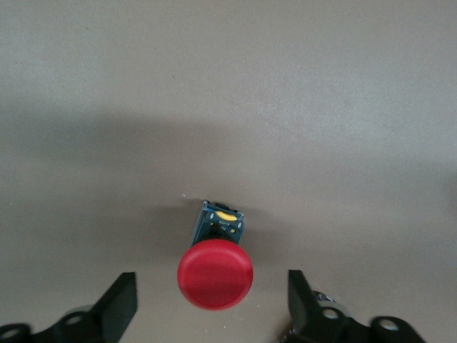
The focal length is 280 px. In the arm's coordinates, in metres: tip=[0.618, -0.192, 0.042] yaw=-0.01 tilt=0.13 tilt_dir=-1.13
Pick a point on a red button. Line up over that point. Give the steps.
Red button: at (215, 269)
Where the gripper would land: (213, 279)
Error right in the picture ~ 0.002 m
Error up in the picture ~ 0.020 m
Picture right, in the arm's axes = (cos(yaw), sin(yaw)) = (cos(-0.01), sin(-0.01)) = (1.000, -0.010)
Picture up, in the arm's axes = (-sin(yaw), cos(yaw)) = (0.010, 1.000)
Move = error right * picture right + error up * picture up = 0.002 * (1.000, -0.010) + 0.020 * (0.010, 1.000) = (0.002, 0.020) m
Goal = tip + move = (0.618, -0.192) + (0.002, 0.020) = (0.620, -0.172) m
Distance to move = sqrt(0.002**2 + 0.020**2) = 0.02010 m
Lined up already (within 0.02 m)? 0.02010 >= 0.02, so no
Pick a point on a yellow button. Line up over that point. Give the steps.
Yellow button: at (224, 216)
Where the gripper would land: (213, 279)
Error right in the picture ~ 0.008 m
Error up in the picture ~ 0.033 m
Picture right, in the arm's axes = (cos(yaw), sin(yaw)) = (cos(-0.01), sin(-0.01)) = (1.000, -0.010)
Picture up, in the arm's axes = (-sin(yaw), cos(yaw)) = (0.010, 1.000)
Move = error right * picture right + error up * picture up = 0.008 * (1.000, -0.010) + 0.033 * (0.010, 1.000) = (0.008, 0.033) m
Goal = tip + move = (0.618, -0.192) + (0.008, 0.033) = (0.626, -0.159) m
Distance to move = sqrt(0.008**2 + 0.033**2) = 0.034 m
Lined up already (within 0.02 m)? 0.034 >= 0.02, so no
